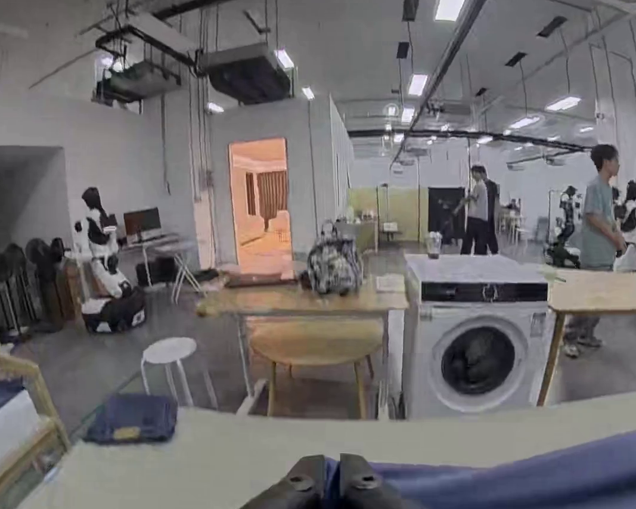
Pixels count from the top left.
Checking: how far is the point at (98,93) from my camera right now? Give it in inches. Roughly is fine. approx. 176 inches
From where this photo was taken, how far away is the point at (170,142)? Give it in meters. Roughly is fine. approx. 5.53 meters
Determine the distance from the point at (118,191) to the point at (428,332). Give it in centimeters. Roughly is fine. approx. 518 centimeters
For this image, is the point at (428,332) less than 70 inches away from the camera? yep
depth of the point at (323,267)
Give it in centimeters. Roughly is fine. approx. 157 centimeters
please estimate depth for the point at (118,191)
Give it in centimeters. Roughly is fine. approx. 478 centimeters
